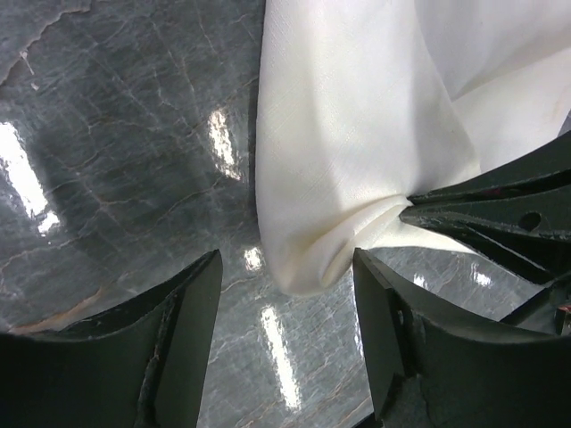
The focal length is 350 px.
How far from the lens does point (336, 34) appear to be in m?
0.154

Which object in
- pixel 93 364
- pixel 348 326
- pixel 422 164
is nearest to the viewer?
pixel 93 364

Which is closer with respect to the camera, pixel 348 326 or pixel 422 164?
pixel 422 164

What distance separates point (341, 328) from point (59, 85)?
7.56 inches

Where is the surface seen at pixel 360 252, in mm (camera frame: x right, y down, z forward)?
(28, 15, 140)

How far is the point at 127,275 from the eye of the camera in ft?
0.484

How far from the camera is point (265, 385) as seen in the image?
0.205 meters

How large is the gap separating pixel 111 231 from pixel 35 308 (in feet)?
0.134

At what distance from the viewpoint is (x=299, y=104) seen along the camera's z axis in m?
0.156

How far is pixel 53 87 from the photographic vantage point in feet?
0.384

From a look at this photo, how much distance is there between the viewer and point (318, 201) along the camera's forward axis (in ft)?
0.554

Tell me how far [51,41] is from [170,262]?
92mm

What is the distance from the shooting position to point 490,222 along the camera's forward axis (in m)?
0.152

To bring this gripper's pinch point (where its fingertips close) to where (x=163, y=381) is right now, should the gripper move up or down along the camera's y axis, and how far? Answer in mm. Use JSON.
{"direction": "down", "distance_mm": 20}

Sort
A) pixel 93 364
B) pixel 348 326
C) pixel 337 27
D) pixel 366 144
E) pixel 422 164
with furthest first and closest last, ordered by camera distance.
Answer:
pixel 348 326
pixel 422 164
pixel 366 144
pixel 337 27
pixel 93 364

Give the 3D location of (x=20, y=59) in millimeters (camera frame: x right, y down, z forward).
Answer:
(-87, -50, 111)

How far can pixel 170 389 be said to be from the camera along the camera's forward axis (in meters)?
0.086

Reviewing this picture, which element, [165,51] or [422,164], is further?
[422,164]

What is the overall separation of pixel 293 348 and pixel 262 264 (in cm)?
6.3

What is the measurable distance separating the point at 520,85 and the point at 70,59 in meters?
0.249

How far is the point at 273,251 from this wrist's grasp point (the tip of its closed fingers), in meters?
0.021

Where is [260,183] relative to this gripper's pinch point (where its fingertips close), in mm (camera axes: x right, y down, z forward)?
(-12, -33, 11)

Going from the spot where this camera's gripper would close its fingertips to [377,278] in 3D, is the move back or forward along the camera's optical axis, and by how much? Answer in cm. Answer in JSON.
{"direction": "back", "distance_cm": 4.1}

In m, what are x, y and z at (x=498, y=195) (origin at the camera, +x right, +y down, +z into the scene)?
(0.094, -0.009, 0.157)

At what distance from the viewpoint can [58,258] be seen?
0.133m

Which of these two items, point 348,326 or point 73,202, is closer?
point 73,202

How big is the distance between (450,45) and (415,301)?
0.165 meters
